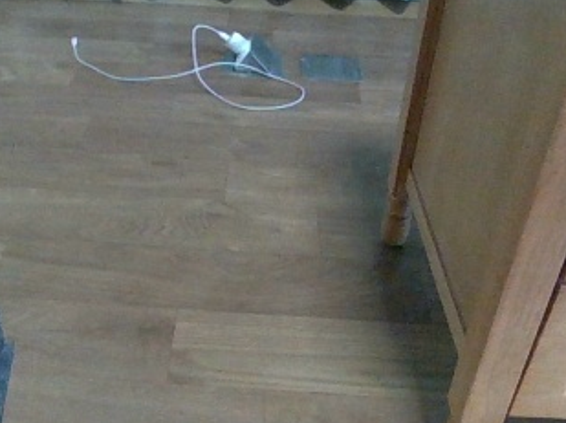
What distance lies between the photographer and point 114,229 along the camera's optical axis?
98.5cm

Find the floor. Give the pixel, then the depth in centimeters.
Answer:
[11,213], 99.3 centimeters

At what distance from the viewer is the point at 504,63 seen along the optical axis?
1.839 feet

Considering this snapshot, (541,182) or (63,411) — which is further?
(63,411)

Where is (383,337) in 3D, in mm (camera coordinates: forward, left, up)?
(865, -116, -146)

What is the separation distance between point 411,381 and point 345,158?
46.2cm

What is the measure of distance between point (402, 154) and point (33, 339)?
1.604 feet

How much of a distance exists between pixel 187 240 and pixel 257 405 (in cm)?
28.7

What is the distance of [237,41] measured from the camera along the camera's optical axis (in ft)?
4.72

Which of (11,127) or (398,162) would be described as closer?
(398,162)

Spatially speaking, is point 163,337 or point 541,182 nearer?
point 541,182

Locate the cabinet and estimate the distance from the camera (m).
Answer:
(522, 86), 0.524 m

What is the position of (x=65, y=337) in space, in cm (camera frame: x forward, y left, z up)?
(82.1, 24.9, -14.4)

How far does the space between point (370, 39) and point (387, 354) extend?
0.93m

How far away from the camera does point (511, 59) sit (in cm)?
54.7

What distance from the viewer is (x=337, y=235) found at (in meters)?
1.02

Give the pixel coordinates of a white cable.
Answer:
(200, 68)

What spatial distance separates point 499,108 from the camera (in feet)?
1.88

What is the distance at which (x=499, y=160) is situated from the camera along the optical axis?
0.57 metres

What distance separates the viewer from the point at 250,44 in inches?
59.27
